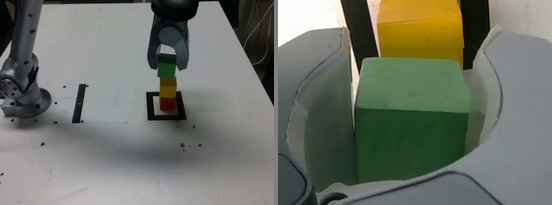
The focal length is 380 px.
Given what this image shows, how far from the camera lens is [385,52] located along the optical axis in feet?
0.63

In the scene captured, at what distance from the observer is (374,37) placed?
271 mm

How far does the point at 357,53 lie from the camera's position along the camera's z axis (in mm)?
278

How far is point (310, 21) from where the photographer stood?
26.2 cm

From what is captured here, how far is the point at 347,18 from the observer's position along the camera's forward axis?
0.26 m

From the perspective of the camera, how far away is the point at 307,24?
0.26 meters

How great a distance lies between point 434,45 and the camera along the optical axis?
18.9cm
